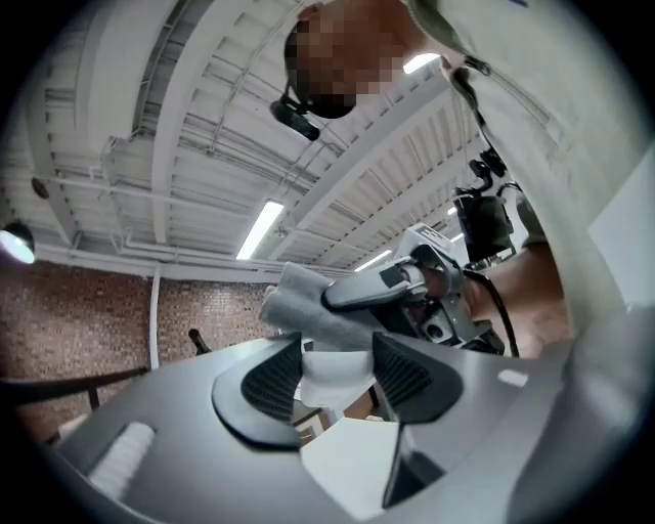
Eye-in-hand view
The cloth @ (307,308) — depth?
0.122 meters
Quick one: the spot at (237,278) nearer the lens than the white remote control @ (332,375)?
no
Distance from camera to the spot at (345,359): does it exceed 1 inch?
yes
